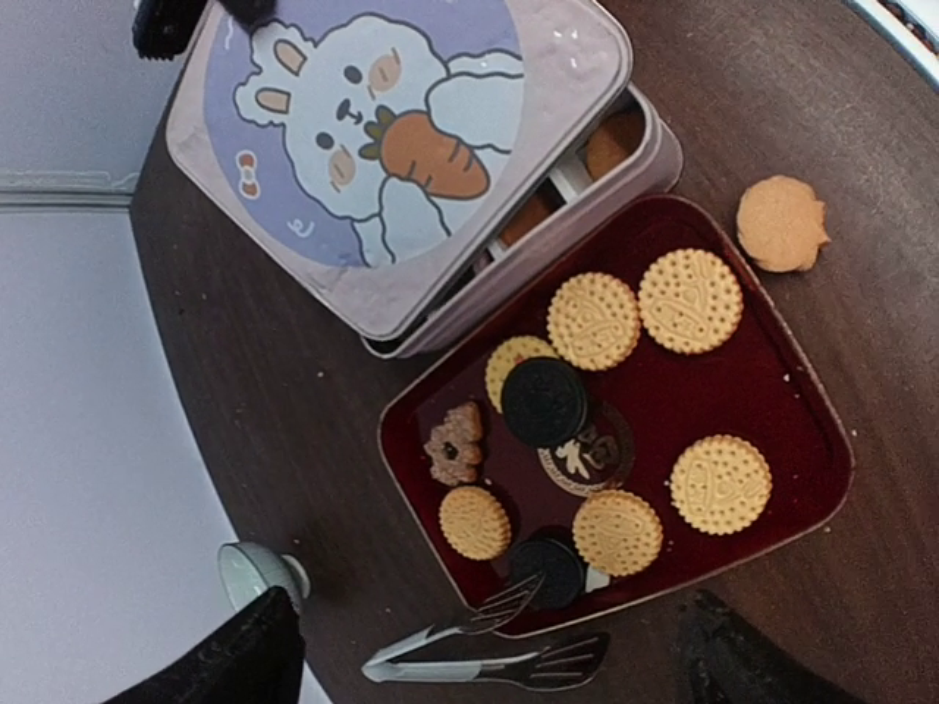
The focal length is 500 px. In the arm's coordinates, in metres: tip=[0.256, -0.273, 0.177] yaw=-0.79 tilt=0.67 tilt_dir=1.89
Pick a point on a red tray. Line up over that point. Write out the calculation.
Red tray: at (754, 389)
Spot straight below the gripper: (683, 439)
Offset right in the picture ≈ 0.033 m
Offset up in the picture ≈ 0.028 m
Picture right, in the arm's axes = (cos(yaw), sin(yaw)) = (cos(-0.79), sin(-0.79)) = (0.704, -0.710)
Picture up, in the arm's axes = (-sin(yaw), cos(yaw)) = (0.710, 0.704)
Move = offset right * picture right + offset up * picture up = 0.033 * (0.704, -0.710) + 0.028 * (0.710, 0.704) = (0.043, -0.004) m
Target = tip + move = (0.256, -0.273) + (0.043, -0.004) = (0.299, -0.277) m
Length of the move = sqrt(0.043^2 + (-0.004)^2) = 0.043 m
Lined up before moving (within 0.02 m)? 0.043 >= 0.02, so no
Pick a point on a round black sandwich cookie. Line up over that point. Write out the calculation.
Round black sandwich cookie: at (546, 404)
Spot straight below the gripper: (683, 439)
Offset right in the picture ≈ -0.063 m
Offset up in the picture ≈ 0.015 m
Picture right, in the arm's axes = (cos(yaw), sin(yaw)) = (cos(-0.79), sin(-0.79)) = (0.704, -0.710)
Picture up, in the arm's axes = (-sin(yaw), cos(yaw)) = (0.710, 0.704)
Move = offset right * picture right + offset up * picture up = -0.063 * (0.704, -0.710) + 0.015 * (0.710, 0.704) = (-0.034, 0.055) m
Target = tip + move = (0.256, -0.273) + (-0.034, 0.055) = (0.222, -0.218) m
Length of the move = sqrt((-0.034)^2 + 0.055^2) = 0.065 m
Lined up before moving (within 0.02 m)? 0.065 >= 0.02, so no
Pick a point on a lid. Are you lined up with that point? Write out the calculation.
Lid: at (373, 132)
Spot straight below the gripper: (683, 439)
Offset right in the picture ≈ -0.109 m
Offset up in the picture ≈ 0.137 m
Picture right, in the arm's axes = (cos(yaw), sin(yaw)) = (cos(-0.79), sin(-0.79)) = (0.704, -0.710)
Picture up, in the arm's axes = (-sin(yaw), cos(yaw)) = (0.710, 0.704)
Move = offset right * picture right + offset up * picture up = -0.109 * (0.704, -0.710) + 0.137 * (0.710, 0.704) = (0.021, 0.174) m
Target = tip + move = (0.256, -0.273) + (0.021, 0.174) = (0.277, -0.099) m
Length of the move = sqrt(0.021^2 + 0.174^2) = 0.175 m
Lined up (within 0.02 m)? 0.175 >= 0.02, so no
